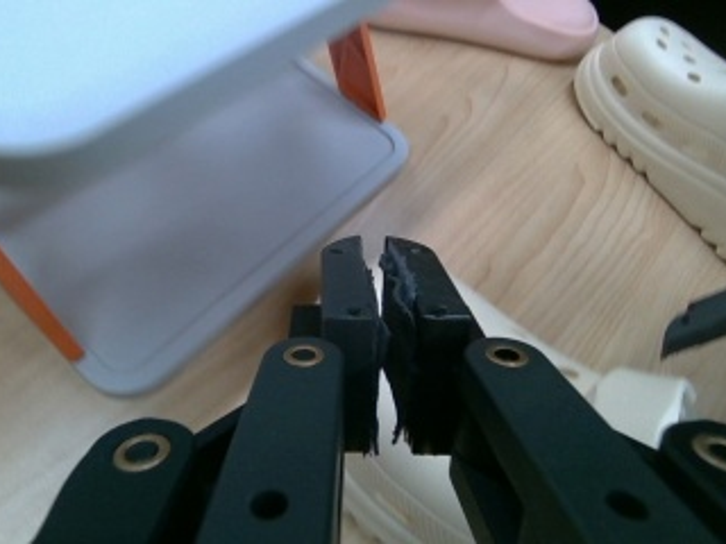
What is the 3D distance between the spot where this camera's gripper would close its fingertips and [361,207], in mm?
204

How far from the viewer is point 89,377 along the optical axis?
0.693 feet

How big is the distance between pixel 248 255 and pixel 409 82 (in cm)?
20.6

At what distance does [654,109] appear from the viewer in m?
0.379

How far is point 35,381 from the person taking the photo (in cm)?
21.3

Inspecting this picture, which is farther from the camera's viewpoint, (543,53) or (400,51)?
(543,53)

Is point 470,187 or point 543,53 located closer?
point 470,187

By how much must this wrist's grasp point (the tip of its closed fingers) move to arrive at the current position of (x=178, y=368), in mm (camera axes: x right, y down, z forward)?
(-90, 45, 119)

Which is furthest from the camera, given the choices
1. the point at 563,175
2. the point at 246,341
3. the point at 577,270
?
the point at 563,175

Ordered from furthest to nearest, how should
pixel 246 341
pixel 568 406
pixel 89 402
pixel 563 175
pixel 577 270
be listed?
pixel 563 175 → pixel 577 270 → pixel 246 341 → pixel 89 402 → pixel 568 406

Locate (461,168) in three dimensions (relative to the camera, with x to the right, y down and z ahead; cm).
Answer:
(6.9, -7.3, 35.4)

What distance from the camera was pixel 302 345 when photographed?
0.074 m

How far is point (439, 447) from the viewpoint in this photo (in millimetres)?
86

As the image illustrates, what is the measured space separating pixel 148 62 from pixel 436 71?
340 millimetres

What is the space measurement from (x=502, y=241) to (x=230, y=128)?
0.189m

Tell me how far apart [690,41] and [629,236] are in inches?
6.32

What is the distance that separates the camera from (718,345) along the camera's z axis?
0.340 metres

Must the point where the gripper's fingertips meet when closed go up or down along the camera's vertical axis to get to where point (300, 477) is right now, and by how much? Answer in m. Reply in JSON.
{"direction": "down", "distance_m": 0.019}

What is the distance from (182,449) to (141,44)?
8.5 centimetres

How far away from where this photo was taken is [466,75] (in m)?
0.406

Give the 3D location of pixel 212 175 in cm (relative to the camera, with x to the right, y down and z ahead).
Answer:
(-8.8, -5.6, 28.1)

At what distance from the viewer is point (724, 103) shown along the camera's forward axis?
352mm

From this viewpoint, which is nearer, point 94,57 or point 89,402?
point 94,57

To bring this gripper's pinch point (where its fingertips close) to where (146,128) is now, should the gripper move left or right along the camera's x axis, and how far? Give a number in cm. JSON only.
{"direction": "left", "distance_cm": 4.4}

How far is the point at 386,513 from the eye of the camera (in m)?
0.224

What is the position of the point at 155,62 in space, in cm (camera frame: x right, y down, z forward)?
(-4.3, -4.3, 9.7)

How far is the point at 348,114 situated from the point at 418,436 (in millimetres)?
282
